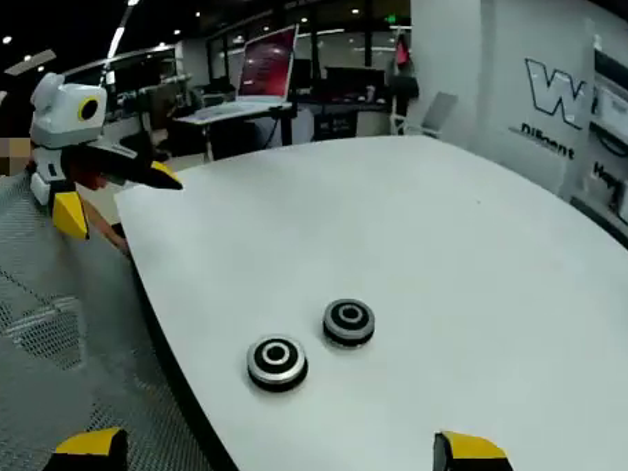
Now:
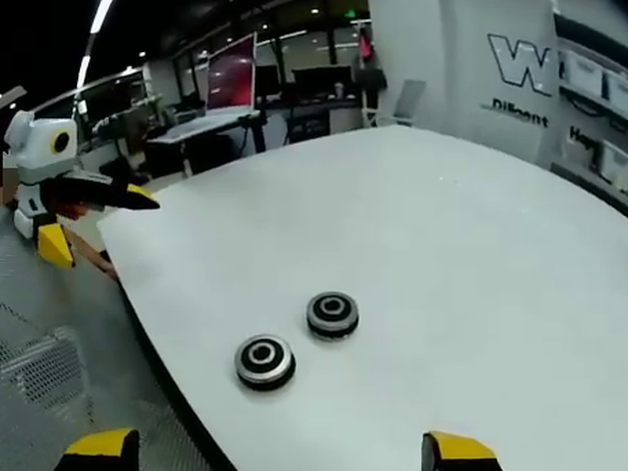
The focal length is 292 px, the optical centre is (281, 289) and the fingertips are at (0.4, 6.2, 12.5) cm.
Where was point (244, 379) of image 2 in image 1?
[255, 378]
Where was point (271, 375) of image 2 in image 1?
[284, 377]
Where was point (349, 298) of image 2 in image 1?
[367, 307]
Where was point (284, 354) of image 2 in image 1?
[298, 357]
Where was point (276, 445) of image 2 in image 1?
[282, 447]
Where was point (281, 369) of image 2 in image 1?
[294, 372]
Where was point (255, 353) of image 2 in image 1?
[269, 352]
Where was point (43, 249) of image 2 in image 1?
[57, 217]
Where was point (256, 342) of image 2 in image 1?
[271, 341]
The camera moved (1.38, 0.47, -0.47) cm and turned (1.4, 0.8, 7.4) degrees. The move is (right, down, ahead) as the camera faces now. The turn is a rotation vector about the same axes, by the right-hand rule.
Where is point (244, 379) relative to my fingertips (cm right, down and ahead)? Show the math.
Match in image 1: (255, 378)
Lens distortion: small
Corrected for the turn = (255, 378) rotated by (-1.4, -0.8, -7.4) degrees = (263, 389)
Disparity in x = 263 - 244 = 19 px
Pixels from centre = 263 - 281 = -18 px
Depth = (focal length * move right - pixels from centre * move ahead) / disparity = (292 * 1.38 - (-18) * (-0.47)) / 19 = (402.96 - 8.46) / 19 = 394.5 / 19 = 20.8 cm
Right of the camera ≈ -2.7 cm
Down from the camera ≈ 6.7 cm
From the fingertips = (right, down, depth) - fingertips = (-2.7, 6.7, 20.8) - (0.4, 6.2, 12.5) = (-3.1, 0.5, 8.3) cm
Would closing now pinch that exact spot? no
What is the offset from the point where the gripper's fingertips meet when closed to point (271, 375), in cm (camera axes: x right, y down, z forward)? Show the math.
Match in image 1: (284, 377)
Lens distortion: small
Corrected for the turn = (284, 377) rotated by (-1.4, -0.8, -7.4) degrees = (292, 384)
Disparity in x = 292 - 271 = 21 px
Pixels from centre = 292 - 281 = 11 px
Depth = (focal length * move right - pixels from centre * move ahead) / disparity = (292 * 1.38 - 11 * (-0.47)) / 21 = (402.96 - (-5.17)) / 21 = 408.13 / 21 = 19.4 cm
Right of the camera ≈ -0.6 cm
Down from the camera ≈ 5.9 cm
From the fingertips = (right, down, depth) - fingertips = (-0.6, 5.9, 19.4) - (0.4, 6.2, 12.5) = (-1.0, -0.3, 6.9) cm
Would closing now pinch that exact spot? no
